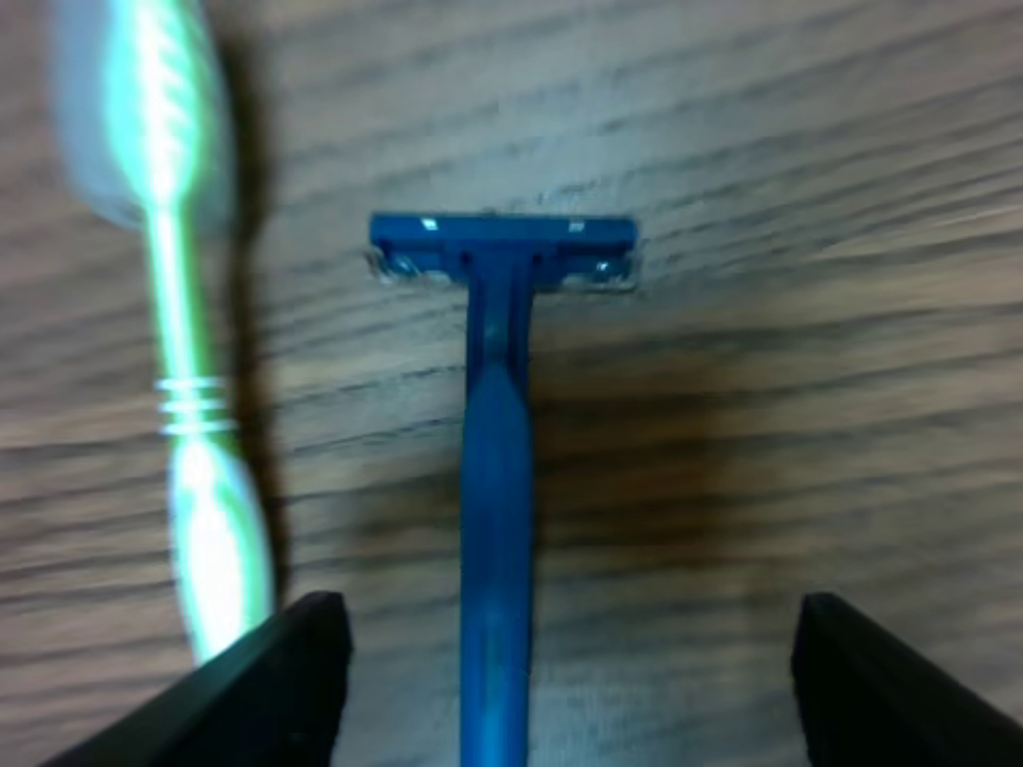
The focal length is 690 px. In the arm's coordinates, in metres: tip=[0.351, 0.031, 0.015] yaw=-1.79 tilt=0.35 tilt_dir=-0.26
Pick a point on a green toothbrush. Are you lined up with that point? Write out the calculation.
Green toothbrush: at (137, 82)
Where the gripper would land: (557, 572)
Gap right in the image ~ -0.059 m
Gap up in the image ~ 0.075 m
Image right, in the arm's axes = (cos(yaw), sin(yaw)) = (cos(-1.79), sin(-1.79)) = (-0.217, -0.976)
Image up, in the arm's axes = (-sin(yaw), cos(yaw)) = (0.976, -0.217)
Move = gap right * image right + gap up * image up = -0.059 * (-0.217, -0.976) + 0.075 * (0.976, -0.217) = (0.086, 0.041) m
New position = tip + move = (0.351, 0.031) + (0.086, 0.041) = (0.437, 0.072) m
Length of the move = sqrt(0.086**2 + 0.041**2) = 0.095 m
Lined up (within 0.02 m)? 0.095 >= 0.02, so no
